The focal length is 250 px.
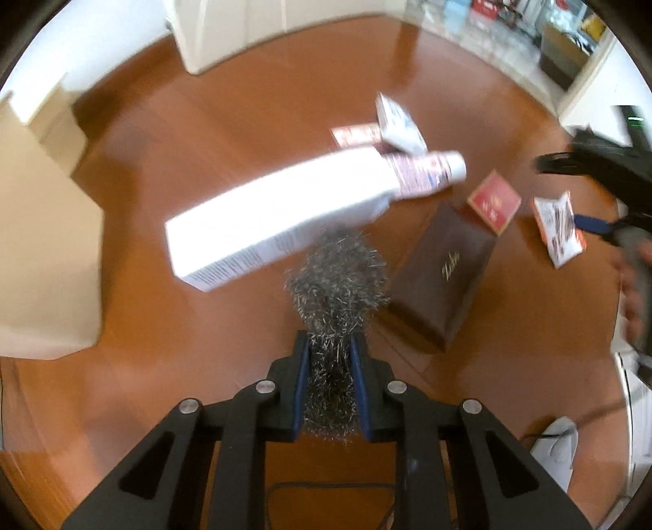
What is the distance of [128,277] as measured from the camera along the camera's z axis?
0.226m

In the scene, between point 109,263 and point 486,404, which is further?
point 109,263

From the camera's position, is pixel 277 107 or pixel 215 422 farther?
pixel 277 107

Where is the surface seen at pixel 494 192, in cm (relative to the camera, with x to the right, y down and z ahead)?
(23.0, -11.4, 27.1)

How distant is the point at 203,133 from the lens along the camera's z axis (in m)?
0.288

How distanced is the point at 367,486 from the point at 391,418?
20.0 cm

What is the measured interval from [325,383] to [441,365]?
154 mm

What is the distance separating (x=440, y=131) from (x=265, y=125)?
0.838 feet

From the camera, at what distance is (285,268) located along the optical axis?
236mm

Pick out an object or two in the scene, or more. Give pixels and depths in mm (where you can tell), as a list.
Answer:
- pink-labelled bottle (424, 171): 251 mm
- small blue-and-white carton (397, 122): 251 mm
- white shoe (554, 449)
- orange-edged white box (556, 226)
- tan cardboard box (45, 245)
- red box (494, 203): 265 mm

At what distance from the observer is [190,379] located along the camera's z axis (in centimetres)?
20.2

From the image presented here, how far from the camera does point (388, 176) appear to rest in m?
0.212

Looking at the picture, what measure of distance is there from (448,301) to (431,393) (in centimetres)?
9.1

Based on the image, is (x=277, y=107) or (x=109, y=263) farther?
(x=277, y=107)

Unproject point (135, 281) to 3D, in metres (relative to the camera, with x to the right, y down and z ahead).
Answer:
(-0.214, 0.006, 0.225)

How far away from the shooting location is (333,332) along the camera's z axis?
0.396 feet

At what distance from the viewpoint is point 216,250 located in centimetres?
18.5

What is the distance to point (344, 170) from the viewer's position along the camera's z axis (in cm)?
20.5
